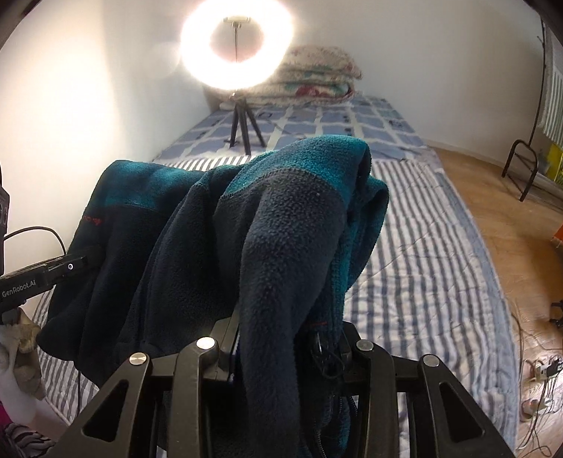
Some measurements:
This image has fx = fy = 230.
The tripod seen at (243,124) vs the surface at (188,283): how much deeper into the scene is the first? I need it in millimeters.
474 mm.
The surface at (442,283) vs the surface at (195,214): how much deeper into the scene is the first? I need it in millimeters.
150 mm.
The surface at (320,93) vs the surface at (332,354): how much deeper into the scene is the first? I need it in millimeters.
911 mm.
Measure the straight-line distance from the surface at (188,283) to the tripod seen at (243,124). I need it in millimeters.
581 mm.
